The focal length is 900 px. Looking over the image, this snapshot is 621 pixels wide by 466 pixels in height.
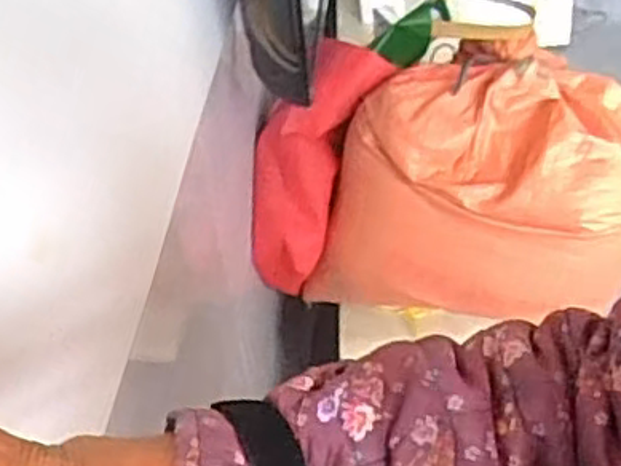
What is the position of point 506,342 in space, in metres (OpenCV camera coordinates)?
(0.077, 0.043, 0.356)

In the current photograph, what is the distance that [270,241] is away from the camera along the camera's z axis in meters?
1.261

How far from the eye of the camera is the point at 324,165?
1.256 metres

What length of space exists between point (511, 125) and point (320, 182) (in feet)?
0.895

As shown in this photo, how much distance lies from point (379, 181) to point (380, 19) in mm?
643

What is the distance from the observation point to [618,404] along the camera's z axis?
32.6 centimetres

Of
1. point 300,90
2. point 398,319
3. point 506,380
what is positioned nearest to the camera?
point 506,380

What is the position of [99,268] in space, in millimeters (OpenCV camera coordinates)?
(-159, 27, 670)

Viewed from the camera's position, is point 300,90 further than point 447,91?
No

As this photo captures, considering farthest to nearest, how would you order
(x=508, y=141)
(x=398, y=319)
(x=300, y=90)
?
1. (x=398, y=319)
2. (x=508, y=141)
3. (x=300, y=90)

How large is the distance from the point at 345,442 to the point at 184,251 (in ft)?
3.014

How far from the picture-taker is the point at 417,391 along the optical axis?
0.333 metres

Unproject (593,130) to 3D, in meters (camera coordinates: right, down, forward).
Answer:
(0.344, -0.126, 1.117)

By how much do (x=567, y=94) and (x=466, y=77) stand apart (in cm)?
12.8

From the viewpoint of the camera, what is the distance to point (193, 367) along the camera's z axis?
126.5 cm

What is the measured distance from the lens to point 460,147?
45.56 inches

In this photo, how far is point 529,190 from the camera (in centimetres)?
109.3

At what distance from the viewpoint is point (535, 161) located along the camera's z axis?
3.591 ft

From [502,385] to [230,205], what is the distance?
913 mm

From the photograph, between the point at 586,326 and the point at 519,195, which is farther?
the point at 519,195

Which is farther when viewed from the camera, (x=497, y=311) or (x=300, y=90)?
(x=497, y=311)

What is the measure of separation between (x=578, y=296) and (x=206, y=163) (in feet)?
1.717

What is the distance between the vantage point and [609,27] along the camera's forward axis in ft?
8.228
